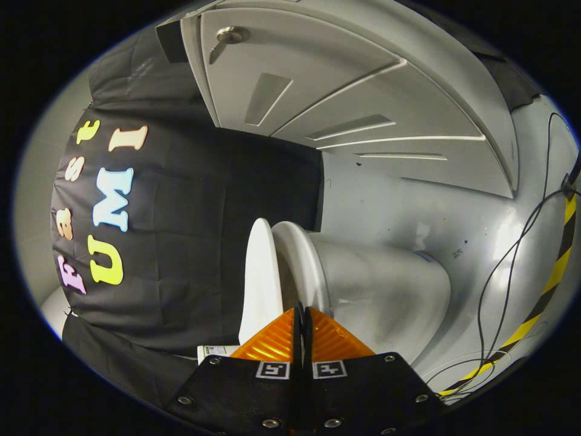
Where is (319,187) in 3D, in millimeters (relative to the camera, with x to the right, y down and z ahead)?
(172, -214, 1182)

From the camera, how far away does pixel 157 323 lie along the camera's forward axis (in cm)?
81.1

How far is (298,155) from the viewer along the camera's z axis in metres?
1.13

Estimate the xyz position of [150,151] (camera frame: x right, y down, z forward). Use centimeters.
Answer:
(-76.0, -41.2, 81.4)

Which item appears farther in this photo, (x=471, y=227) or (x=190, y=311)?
(x=190, y=311)

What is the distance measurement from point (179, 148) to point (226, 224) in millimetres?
543

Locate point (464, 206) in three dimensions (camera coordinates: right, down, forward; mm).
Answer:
(430, -41, 354)

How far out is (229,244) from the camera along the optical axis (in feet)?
3.25

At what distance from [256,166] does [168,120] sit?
2.083 feet

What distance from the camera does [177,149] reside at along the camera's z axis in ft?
2.86

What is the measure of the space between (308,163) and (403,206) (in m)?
0.74

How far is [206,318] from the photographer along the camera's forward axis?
92.7 centimetres

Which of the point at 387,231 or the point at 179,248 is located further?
the point at 179,248

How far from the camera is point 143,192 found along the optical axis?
0.82m

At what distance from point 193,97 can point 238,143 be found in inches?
16.20

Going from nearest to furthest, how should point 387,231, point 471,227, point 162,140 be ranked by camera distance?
point 471,227, point 387,231, point 162,140

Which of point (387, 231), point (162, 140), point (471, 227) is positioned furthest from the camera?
point (162, 140)

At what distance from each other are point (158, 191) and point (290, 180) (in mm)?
733

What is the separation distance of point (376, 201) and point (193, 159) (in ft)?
2.94

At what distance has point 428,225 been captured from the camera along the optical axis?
1.526 feet

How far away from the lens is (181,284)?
890mm

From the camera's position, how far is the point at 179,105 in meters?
0.77
